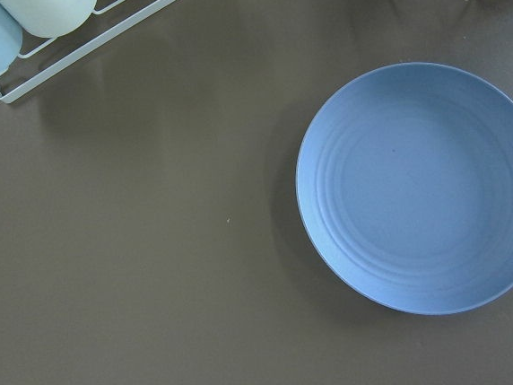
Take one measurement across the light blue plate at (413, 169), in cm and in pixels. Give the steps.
Real span ≈ 22.5 cm
Opposite edges: (412, 63), (412, 311)
Span in the image = 311 − 63 = 248 px
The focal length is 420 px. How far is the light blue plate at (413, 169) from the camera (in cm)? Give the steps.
Depth = focal length × real span ÷ span in the image = 420 × 22.5 ÷ 248 = 38.1 cm
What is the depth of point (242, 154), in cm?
40.9
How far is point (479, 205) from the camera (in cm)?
38.8
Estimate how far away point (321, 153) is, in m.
0.394
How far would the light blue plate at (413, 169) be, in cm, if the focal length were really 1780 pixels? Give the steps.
Depth = focal length × real span ÷ span in the image = 1780 × 22.5 ÷ 248 = 161.5 cm
